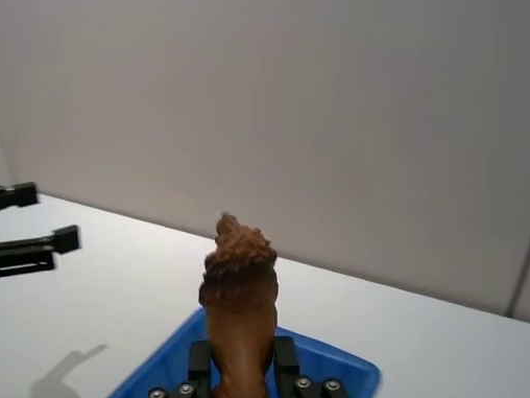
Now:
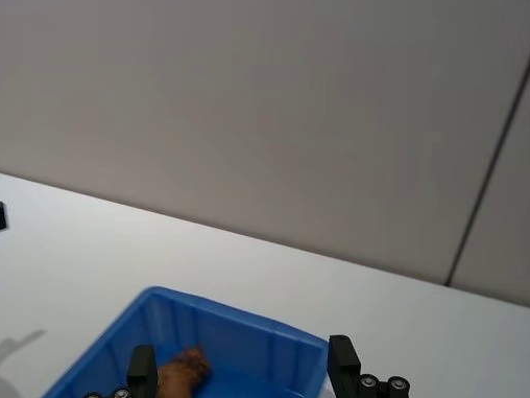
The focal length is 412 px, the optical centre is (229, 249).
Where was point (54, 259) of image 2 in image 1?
[118, 280]
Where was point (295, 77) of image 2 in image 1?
[346, 110]
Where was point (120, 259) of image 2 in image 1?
[178, 282]
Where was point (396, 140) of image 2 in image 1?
[449, 167]
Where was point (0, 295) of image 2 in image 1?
[70, 311]
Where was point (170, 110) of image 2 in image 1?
[227, 143]
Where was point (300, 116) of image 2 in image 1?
[351, 146]
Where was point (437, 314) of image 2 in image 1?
[498, 346]
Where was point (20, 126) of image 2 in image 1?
[93, 161]
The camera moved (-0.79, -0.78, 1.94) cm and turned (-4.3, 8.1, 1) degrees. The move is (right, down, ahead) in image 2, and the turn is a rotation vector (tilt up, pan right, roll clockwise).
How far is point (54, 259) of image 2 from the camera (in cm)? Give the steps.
Same point in image 1: (118, 280)
Lens distortion: small
Corrected for the turn = (118, 280) rotated by (4.3, -8.1, -1) degrees = (53, 252)
Parallax in y = 252 - 259 = -7 px, too small to triangulate
Depth by eye: about 52.2 cm
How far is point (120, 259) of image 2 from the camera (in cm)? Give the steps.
Same point in image 1: (178, 282)
Lens distortion: small
Corrected for the turn = (178, 282) rotated by (4.3, -8.1, -1) degrees = (118, 253)
Parallax in y = 253 - 259 = -6 px, too small to triangulate
Depth by eye: about 51.9 cm
